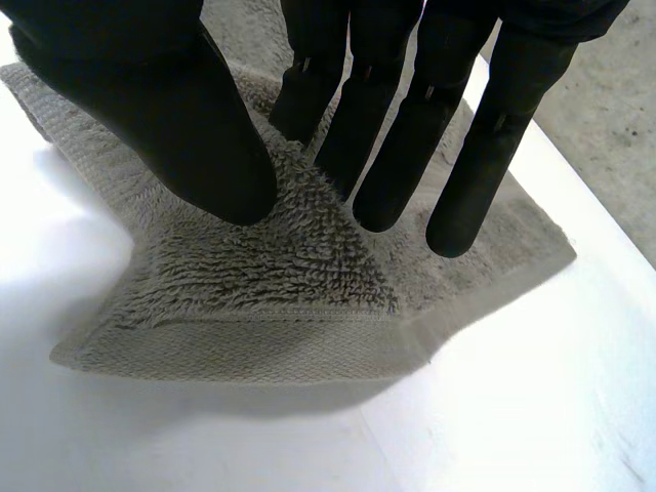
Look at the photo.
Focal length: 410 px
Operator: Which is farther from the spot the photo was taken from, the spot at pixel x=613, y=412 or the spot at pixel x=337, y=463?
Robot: That's the spot at pixel x=613, y=412.
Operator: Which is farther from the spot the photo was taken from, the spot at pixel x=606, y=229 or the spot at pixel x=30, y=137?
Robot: That's the spot at pixel x=606, y=229.
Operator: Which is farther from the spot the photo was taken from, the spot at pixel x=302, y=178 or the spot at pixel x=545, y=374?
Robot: That's the spot at pixel x=545, y=374.
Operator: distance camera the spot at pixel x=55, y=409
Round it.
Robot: About 0.10 m.
